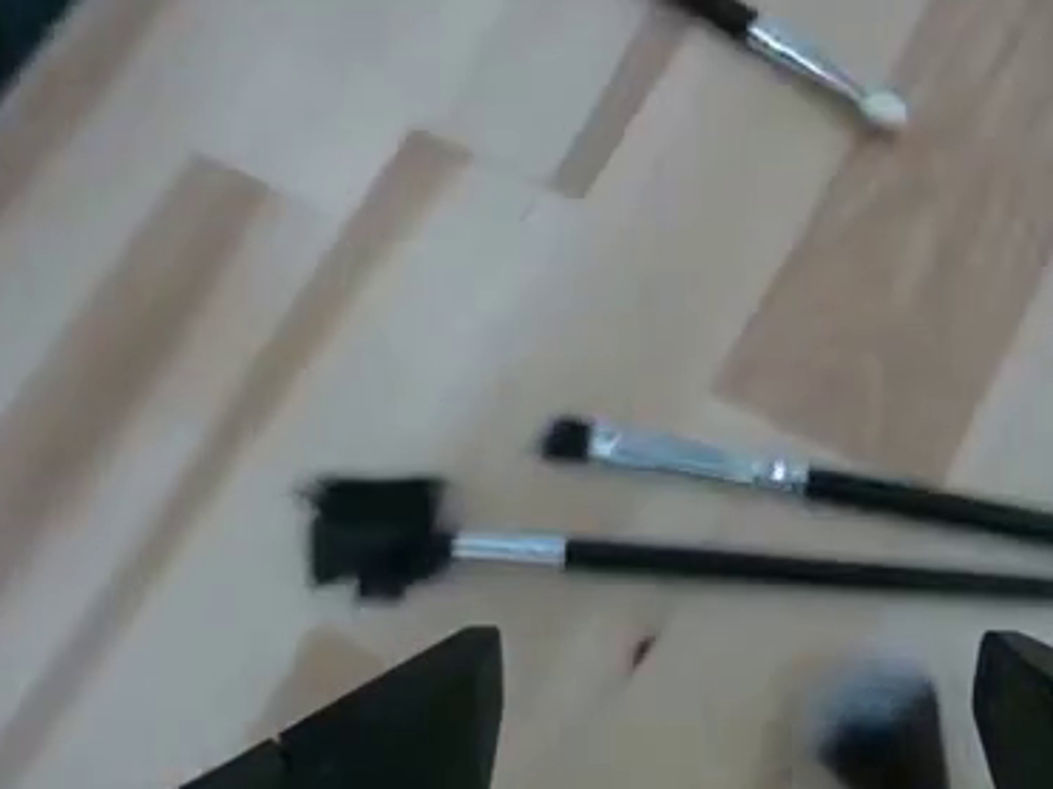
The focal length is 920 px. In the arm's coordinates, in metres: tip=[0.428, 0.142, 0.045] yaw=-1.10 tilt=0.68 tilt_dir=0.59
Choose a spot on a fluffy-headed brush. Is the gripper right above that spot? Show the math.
Fluffy-headed brush: pixel (898, 753)
Spot straight below the gripper: (747, 708)
Offset right in the picture ≈ 0.024 m
Offset up in the picture ≈ -0.008 m
Picture right, in the arm's axes = (cos(yaw), sin(yaw)) = (cos(-1.10), sin(-1.10)) = (0.454, -0.891)
Picture up, in the arm's axes = (-sin(yaw), cos(yaw)) = (0.891, 0.454)
Move = offset right · picture right + offset up · picture up = 0.024 · (0.454, -0.891) + (-0.008) · (0.891, 0.454) = (0.004, -0.025) m
Goal = tip + move = (0.428, 0.142) + (0.004, -0.025) = (0.432, 0.117) m
Length of the move = √(0.004² + (-0.025)²) = 0.025 m
Lined up (within 0.02 m)? 0.025 ≥ 0.02, so no
